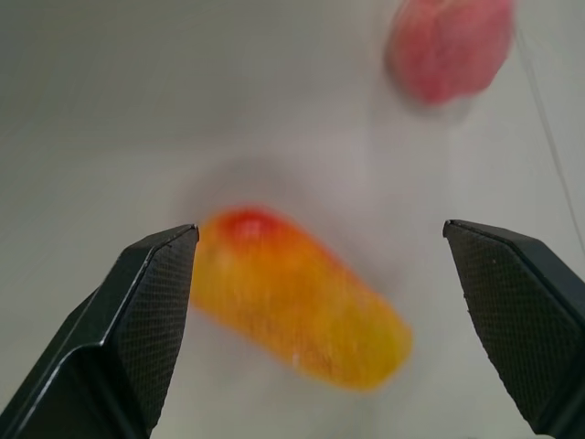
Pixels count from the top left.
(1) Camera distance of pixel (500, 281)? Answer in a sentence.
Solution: The estimated depth of pixel (500, 281) from the camera is 7.6 cm.
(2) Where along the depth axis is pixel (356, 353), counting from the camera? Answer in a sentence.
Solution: From the viewpoint of this photo, pixel (356, 353) is 14.6 cm away.
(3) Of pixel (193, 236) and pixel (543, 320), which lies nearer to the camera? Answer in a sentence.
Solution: Between pixel (193, 236) and pixel (543, 320), the one more in the foreground is pixel (543, 320).
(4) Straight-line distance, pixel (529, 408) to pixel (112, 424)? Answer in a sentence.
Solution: The distance of pixel (529, 408) from pixel (112, 424) is about 7.6 cm.
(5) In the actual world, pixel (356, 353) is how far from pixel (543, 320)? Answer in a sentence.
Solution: The Euclidean distance from pixel (356, 353) to pixel (543, 320) measures 9.2 cm.
